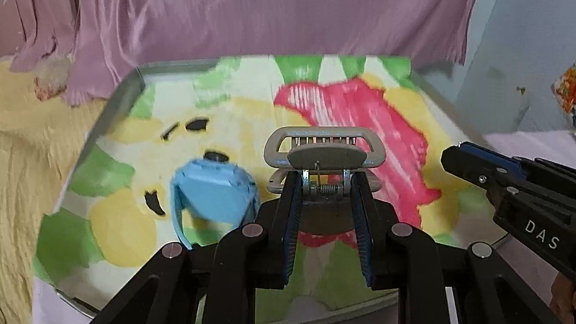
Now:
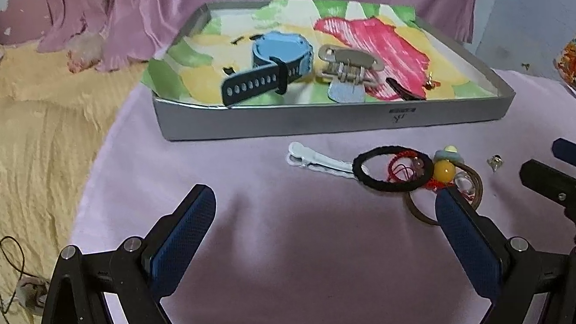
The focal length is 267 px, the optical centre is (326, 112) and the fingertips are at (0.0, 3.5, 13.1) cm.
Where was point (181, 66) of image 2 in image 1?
[91, 200]
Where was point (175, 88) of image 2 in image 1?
[82, 248]
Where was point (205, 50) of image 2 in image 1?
[127, 155]
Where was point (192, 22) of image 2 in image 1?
[117, 100]
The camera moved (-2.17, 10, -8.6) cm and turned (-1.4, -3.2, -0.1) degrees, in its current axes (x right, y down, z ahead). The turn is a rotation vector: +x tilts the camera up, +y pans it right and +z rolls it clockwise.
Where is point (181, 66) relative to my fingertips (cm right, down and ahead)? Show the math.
Same point in image 1: (91, 200)
Lens distortion: too large to triangulate
Estimated depth ≈ 21.9 cm
Right of the camera ≈ -13.4 cm
Down from the camera ≈ -4.2 cm
From the fingertips = (right, down, depth) - fingertips = (-13.4, -4.2, 21.9) - (0.0, 3.5, 13.1) = (-13.4, -7.7, 8.8) cm
If I closed now, would that point be between the fingertips? no
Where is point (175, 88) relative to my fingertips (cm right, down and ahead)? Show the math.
Same point in image 1: (82, 248)
Lens distortion: too large to triangulate
Estimated depth ≈ 19.0 cm
Right of the camera ≈ -12.1 cm
Down from the camera ≈ -1.9 cm
From the fingertips = (right, down, depth) - fingertips = (-12.1, -1.9, 19.0) - (0.0, 3.5, 13.1) = (-12.1, -5.4, 5.9) cm
If I closed now, would that point be between the fingertips? no
